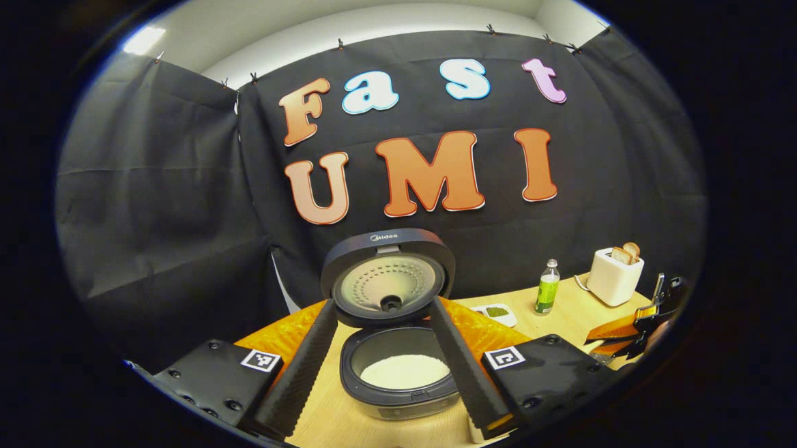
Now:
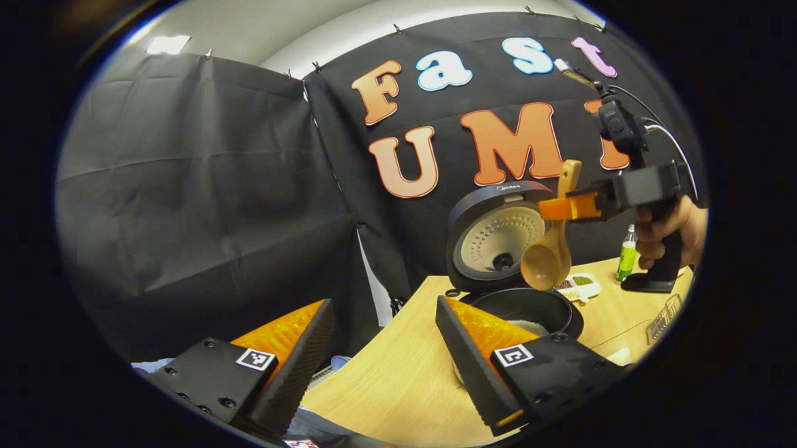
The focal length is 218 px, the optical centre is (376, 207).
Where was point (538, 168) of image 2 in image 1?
[452, 201]
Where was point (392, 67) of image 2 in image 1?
[321, 85]
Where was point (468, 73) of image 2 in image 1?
[394, 97]
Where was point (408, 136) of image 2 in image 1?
[322, 161]
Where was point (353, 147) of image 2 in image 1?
[272, 167]
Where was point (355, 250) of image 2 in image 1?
[270, 272]
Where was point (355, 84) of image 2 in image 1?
[282, 101]
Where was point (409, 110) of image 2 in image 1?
[329, 132]
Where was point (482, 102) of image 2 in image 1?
[402, 129]
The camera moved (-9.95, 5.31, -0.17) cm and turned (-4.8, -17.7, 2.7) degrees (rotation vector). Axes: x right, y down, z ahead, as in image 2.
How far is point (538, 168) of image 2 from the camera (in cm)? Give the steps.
Match in image 1: (452, 201)
Lens distortion: too large to triangulate
Depth by eye ≈ 60.3 cm
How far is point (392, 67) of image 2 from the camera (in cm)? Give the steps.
Match in image 1: (321, 85)
Lens distortion: too large to triangulate
Depth by eye ≈ 83.0 cm
